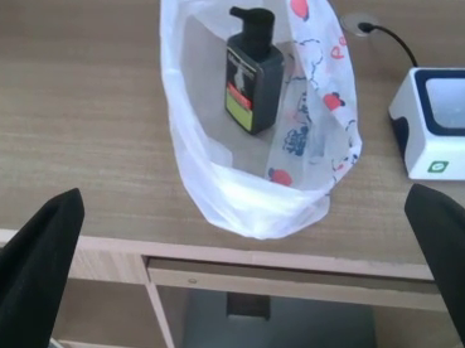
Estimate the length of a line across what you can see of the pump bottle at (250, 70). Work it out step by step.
True size ≈ 6.3 cm
Edges: (225, 70), (282, 71)
Apparent size = √((282 − 225)² + (71 − 70)²) = 57 px
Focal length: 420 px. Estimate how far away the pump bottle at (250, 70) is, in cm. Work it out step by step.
Depth = focal length × true size / apparent size = 420 × 6.3 / 57 = 46.4 cm
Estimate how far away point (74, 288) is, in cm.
101.6
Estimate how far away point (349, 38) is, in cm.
59.9
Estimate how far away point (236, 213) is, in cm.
36.0
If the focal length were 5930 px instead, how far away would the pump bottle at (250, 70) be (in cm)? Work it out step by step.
Depth = focal length × true size / apparent size = 5930 × 6.3 / 57 = 655.4 cm
